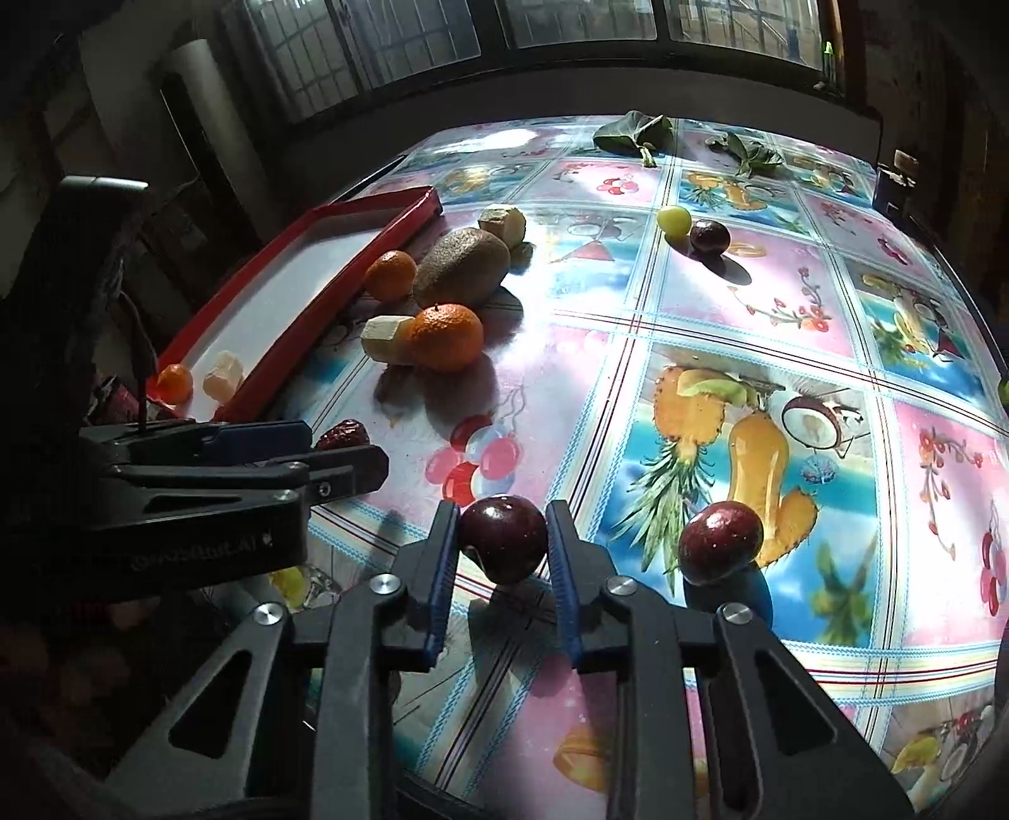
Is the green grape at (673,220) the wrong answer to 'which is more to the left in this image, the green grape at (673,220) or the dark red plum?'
yes
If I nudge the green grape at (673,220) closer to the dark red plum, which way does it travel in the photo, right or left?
left
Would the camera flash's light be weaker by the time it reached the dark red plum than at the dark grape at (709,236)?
no
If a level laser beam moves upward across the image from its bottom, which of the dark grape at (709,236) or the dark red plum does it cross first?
the dark red plum
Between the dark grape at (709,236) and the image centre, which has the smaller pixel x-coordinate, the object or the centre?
the centre
